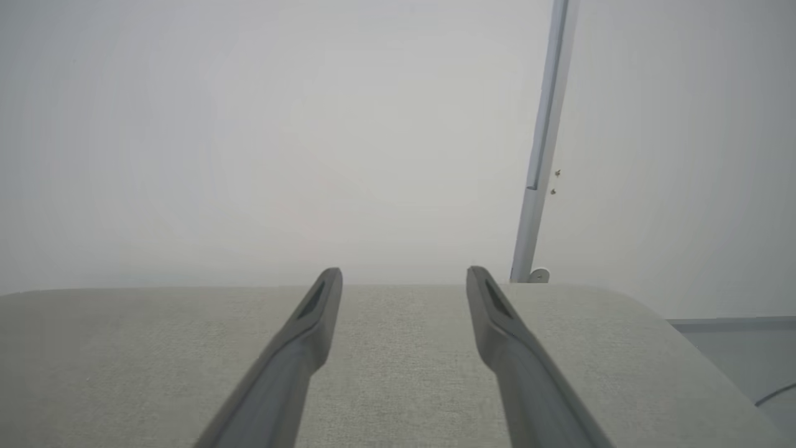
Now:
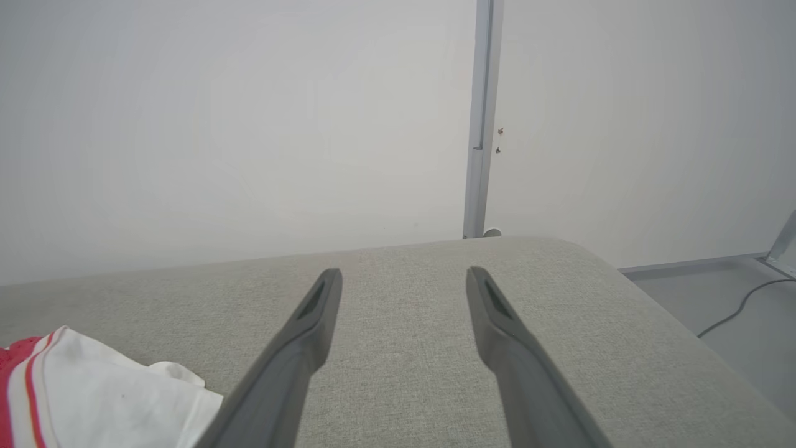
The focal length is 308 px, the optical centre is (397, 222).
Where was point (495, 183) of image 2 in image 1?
[547, 224]
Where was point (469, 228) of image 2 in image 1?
[516, 267]
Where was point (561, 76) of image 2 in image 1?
[625, 121]
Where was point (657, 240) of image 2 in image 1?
[718, 294]
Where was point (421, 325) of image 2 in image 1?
[477, 382]
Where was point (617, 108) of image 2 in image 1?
[683, 156]
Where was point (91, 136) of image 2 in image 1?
[170, 157]
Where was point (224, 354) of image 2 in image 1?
hidden
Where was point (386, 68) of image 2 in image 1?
[447, 109]
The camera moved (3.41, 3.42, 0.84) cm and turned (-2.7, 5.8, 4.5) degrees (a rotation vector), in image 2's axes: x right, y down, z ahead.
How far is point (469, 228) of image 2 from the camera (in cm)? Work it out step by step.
Same point in image 1: (516, 267)
Lens distortion: small
Without the rotation = (516, 267) rotated by (2.7, -5.8, -4.5) degrees = (483, 243)
Disparity in y = 243 - 228 = 15 px
Pixels from centre = 243 - 222 = 21 px
Depth = (focal length * move down - pixels from centre * move ahead) / disparity = (308 * 3.42 - 21 * 0.84) / 15 = (1053.36 - 17.64) / 15 = 1035.72 / 15 = 69.0 cm
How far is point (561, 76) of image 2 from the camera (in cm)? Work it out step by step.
Same point in image 1: (625, 121)
Lens distortion: small
Without the rotation = (625, 121) rotated by (2.7, -5.8, -4.5) degrees = (575, 96)
Disparity in y = 96 - 76 = 20 px
Pixels from centre = 96 - 222 = -126 px
Depth = (focal length * move down - pixels from centre * move ahead) / disparity = (308 * 3.42 - (-126) * 0.84) / 20 = (1053.36 - (-105.84)) / 20 = 1159.2 / 20 = 58.0 cm
